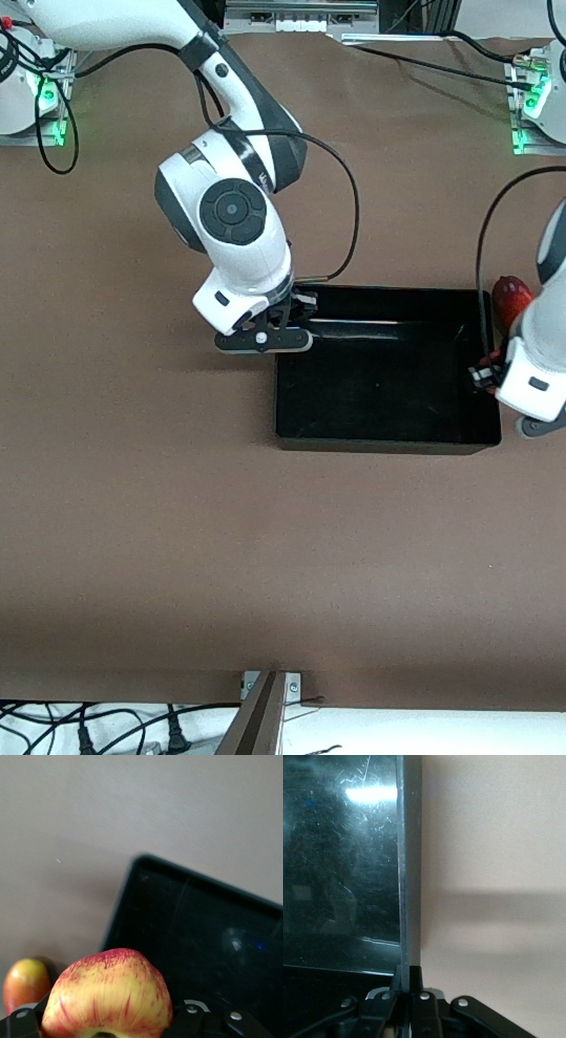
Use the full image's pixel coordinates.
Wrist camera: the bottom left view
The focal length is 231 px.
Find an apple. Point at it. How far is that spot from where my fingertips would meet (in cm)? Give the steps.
Where the fingertips would meet: pixel (116, 986), depth ≈ 16.4 cm
Apple: pixel (109, 996), depth ≈ 10.7 cm
Ahead = object depth − fingertip depth = 10.7 − 16.4 = -5.7 cm
Right of the fingertips ≈ 0.0 cm
Down from the fingertips ≈ -1.7 cm
Total distance = √(ahead² + right² + down²) = √((-5.7)² + 0.0² + (-1.7)²) = 5.9 cm
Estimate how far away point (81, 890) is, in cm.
31.0
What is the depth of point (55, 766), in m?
0.274
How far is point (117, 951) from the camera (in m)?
0.138
